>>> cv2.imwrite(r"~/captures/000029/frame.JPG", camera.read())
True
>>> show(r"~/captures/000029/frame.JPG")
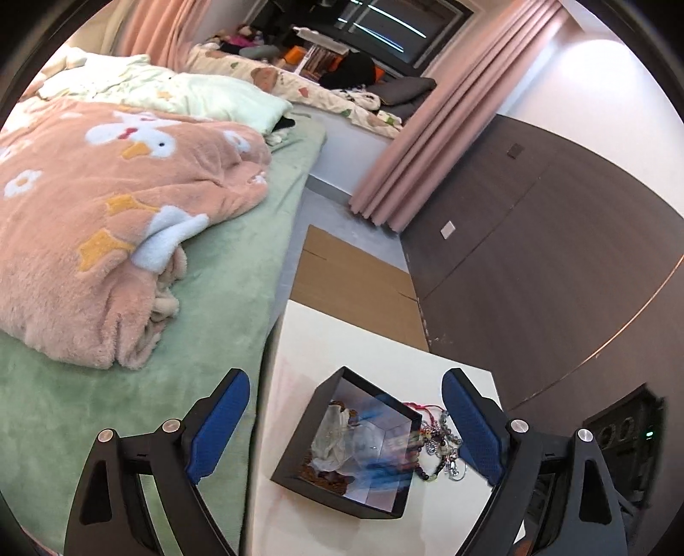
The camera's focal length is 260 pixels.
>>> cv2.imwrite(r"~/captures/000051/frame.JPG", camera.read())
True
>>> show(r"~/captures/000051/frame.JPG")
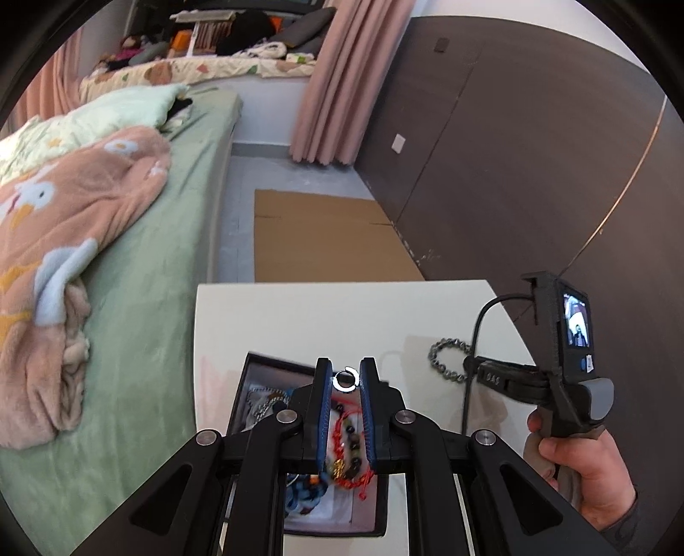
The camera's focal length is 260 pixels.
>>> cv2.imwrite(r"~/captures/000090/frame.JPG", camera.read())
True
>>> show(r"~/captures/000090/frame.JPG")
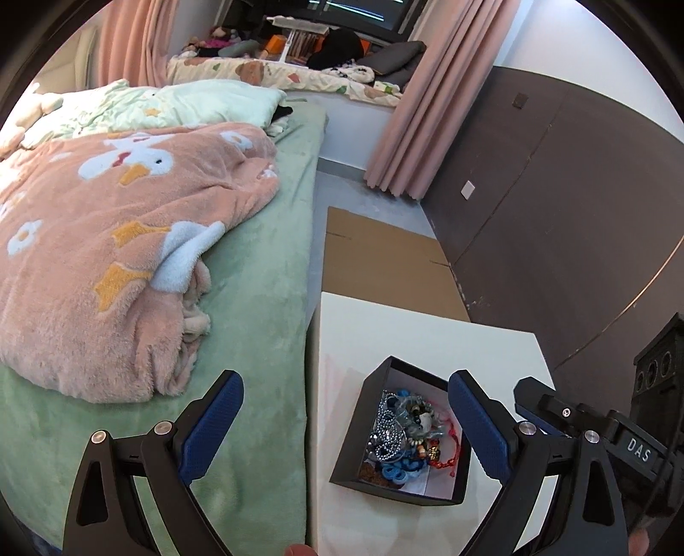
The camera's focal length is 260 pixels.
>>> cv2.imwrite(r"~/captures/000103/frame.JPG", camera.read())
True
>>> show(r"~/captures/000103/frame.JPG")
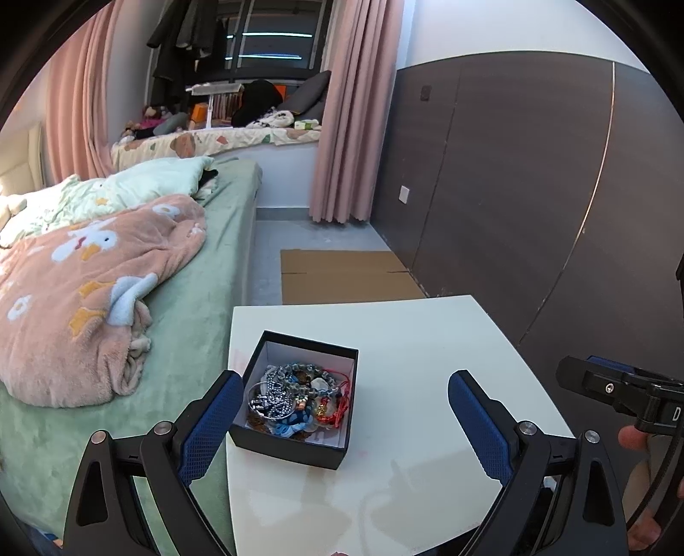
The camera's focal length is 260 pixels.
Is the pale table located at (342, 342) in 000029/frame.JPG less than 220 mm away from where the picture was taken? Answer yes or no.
no

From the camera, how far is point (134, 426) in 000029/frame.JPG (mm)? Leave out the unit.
148

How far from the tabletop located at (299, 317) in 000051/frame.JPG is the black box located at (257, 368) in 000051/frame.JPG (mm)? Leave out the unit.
99

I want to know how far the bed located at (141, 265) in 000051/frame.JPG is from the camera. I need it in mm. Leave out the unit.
245

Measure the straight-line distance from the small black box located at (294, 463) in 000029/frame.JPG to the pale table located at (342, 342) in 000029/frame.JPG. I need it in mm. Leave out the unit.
187

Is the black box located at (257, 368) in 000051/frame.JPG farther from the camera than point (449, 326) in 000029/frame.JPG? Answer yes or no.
no

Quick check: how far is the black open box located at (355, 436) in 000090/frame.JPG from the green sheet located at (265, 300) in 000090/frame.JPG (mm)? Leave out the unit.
181

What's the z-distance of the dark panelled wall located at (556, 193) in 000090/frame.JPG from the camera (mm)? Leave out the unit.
686

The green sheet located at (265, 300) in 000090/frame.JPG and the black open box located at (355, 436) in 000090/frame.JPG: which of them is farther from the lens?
green sheet

